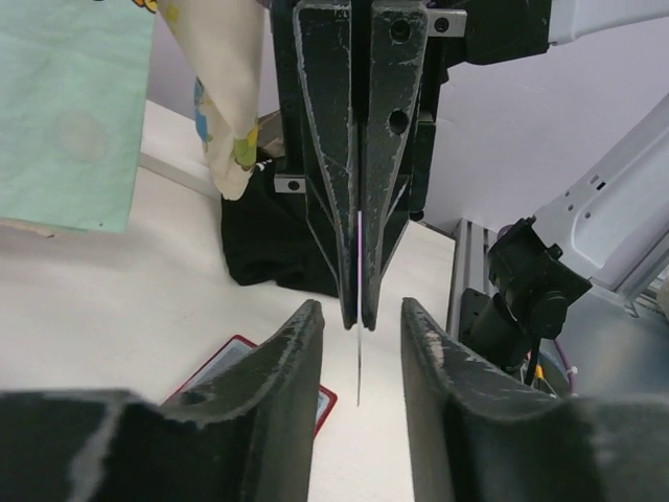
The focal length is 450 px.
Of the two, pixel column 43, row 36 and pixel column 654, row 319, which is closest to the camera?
Pixel column 43, row 36.
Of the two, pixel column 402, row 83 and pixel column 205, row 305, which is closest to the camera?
Pixel column 402, row 83.
